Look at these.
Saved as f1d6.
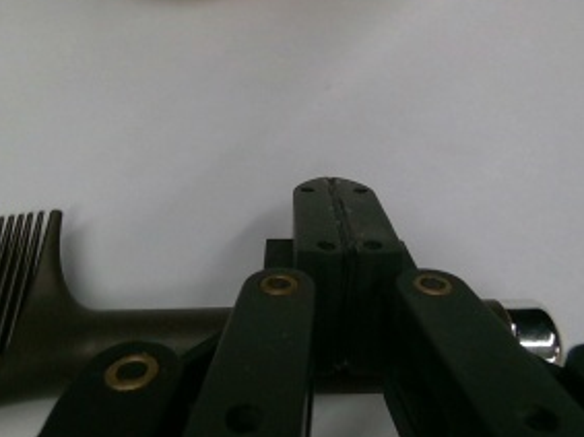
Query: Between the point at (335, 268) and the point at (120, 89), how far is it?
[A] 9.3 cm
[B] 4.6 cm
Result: [A] 9.3 cm
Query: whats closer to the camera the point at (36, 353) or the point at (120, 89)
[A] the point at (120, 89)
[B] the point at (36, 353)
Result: [B] the point at (36, 353)
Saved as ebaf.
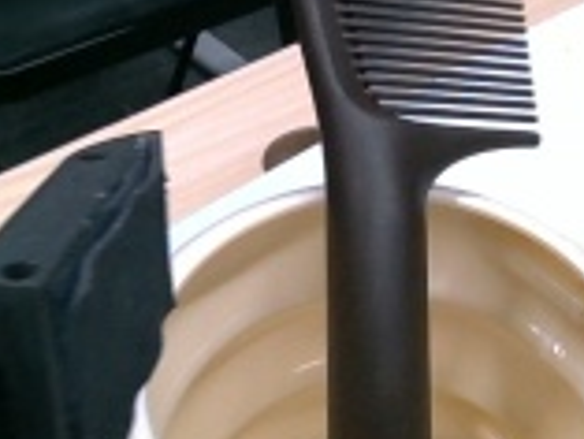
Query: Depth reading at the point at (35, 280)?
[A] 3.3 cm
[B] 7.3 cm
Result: [B] 7.3 cm
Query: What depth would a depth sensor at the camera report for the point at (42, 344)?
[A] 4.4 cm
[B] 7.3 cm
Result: [B] 7.3 cm
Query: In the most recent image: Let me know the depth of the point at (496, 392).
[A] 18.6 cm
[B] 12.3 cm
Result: [A] 18.6 cm
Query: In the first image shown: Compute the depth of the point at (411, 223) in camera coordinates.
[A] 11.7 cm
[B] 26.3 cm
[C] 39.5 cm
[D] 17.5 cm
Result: [A] 11.7 cm
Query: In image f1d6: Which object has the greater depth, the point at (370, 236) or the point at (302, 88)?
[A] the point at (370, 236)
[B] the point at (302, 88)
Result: [B] the point at (302, 88)
